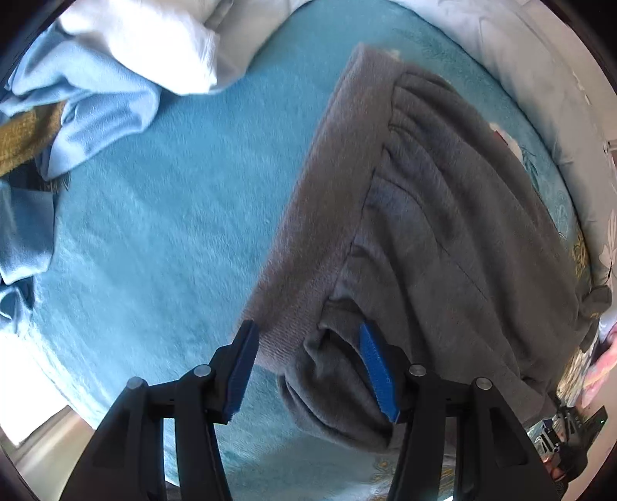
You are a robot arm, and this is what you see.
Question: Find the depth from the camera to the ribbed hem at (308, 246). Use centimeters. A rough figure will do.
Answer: Close to 12 centimeters.

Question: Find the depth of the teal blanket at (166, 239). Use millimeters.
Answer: About 140 millimeters from the camera.

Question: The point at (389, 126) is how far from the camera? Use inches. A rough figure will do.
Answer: The depth is 5 inches.

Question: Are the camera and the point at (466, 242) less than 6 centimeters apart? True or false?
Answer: False.

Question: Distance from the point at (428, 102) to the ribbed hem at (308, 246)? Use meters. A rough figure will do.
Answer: It's about 0.15 meters.

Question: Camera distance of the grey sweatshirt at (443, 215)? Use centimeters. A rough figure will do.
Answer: Roughly 13 centimeters.

